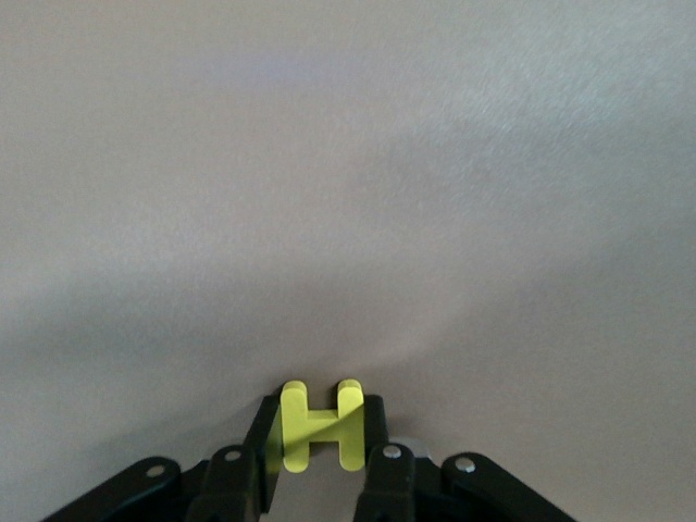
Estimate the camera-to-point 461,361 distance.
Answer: Somewhere near 6.1 in.
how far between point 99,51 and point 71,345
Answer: Straight line: 4.3 in.
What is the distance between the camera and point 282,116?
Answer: 5.8 in, roughly.
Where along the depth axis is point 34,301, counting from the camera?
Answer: I'd estimate 6.2 in.
